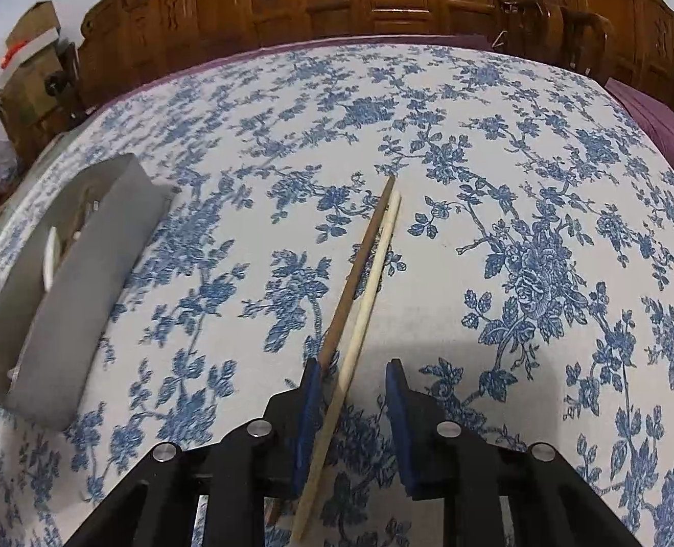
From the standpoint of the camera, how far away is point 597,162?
0.20 m

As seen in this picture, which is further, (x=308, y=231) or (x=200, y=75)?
(x=200, y=75)

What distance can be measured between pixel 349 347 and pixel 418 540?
9.2cm

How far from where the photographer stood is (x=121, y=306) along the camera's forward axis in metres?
0.18

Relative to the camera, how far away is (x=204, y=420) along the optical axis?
0.13 metres

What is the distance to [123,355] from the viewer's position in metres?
0.16

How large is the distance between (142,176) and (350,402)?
0.21m

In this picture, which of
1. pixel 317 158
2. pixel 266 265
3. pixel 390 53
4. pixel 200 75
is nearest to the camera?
pixel 266 265

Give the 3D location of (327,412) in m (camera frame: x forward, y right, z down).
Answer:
(0.124, -0.004, 0.058)

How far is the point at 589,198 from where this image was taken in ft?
0.57

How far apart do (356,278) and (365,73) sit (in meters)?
0.30

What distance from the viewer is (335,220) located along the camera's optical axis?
0.19 m

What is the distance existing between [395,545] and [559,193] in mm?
231

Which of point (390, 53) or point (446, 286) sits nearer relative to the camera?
point (446, 286)

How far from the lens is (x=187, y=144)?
11.53 inches

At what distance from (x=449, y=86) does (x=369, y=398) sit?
328 millimetres

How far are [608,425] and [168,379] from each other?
224mm

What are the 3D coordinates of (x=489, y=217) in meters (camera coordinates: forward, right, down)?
(0.173, 0.092, -0.035)

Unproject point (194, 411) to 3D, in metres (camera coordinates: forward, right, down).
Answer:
(0.132, -0.071, 0.066)

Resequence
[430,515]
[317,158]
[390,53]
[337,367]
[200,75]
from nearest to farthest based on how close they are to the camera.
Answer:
[430,515] → [337,367] → [317,158] → [390,53] → [200,75]

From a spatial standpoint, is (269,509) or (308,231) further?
(308,231)

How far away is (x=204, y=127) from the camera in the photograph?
1.014ft

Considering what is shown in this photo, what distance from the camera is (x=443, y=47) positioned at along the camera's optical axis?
38.9 cm
